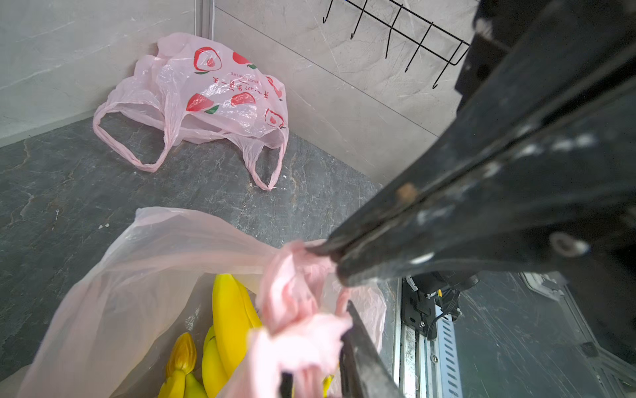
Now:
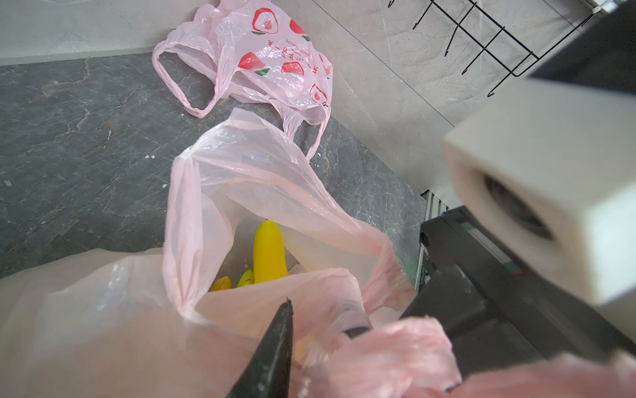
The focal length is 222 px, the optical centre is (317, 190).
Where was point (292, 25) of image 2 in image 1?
[236, 56]
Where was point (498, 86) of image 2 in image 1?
[441, 76]
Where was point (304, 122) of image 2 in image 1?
[265, 148]
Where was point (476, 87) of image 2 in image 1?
[421, 81]
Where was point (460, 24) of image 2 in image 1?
[393, 26]
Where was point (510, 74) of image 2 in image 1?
[448, 63]
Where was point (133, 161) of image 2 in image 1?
[86, 235]
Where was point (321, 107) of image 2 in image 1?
[279, 130]
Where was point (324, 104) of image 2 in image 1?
[281, 127]
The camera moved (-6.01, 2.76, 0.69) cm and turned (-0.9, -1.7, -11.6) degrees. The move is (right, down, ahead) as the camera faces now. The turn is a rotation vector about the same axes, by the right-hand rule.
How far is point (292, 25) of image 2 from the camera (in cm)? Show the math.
Match in image 1: (236, 56)
Lens distortion: small, but non-square pixels can throw off triangulation
Depth: about 55.2 cm
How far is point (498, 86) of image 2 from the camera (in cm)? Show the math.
Match in image 1: (441, 76)
Lens distortion: small, but non-square pixels can throw off triangulation
Depth: about 51.7 cm
